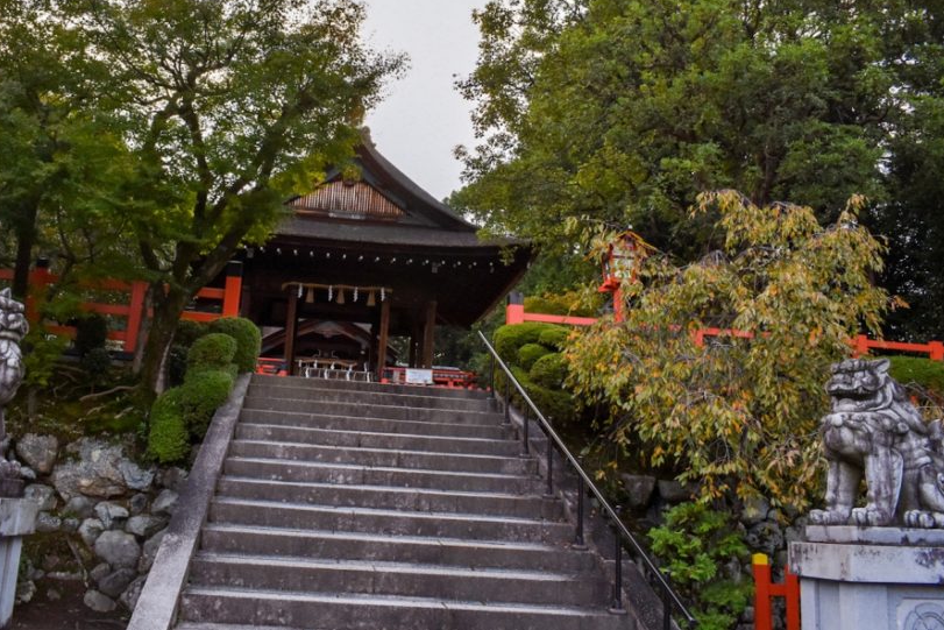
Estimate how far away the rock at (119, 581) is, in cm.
778.9
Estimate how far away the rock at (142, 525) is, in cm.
826.6
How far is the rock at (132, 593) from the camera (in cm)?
771.1
